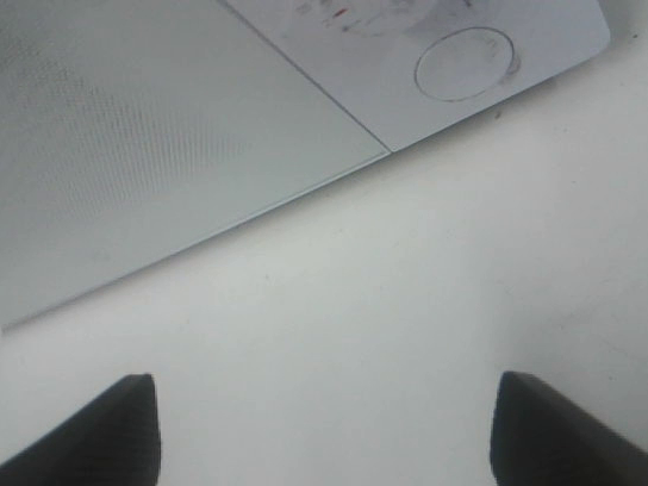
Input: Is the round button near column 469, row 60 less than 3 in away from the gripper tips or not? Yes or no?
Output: No.
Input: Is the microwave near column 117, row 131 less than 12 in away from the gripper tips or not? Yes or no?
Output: Yes.
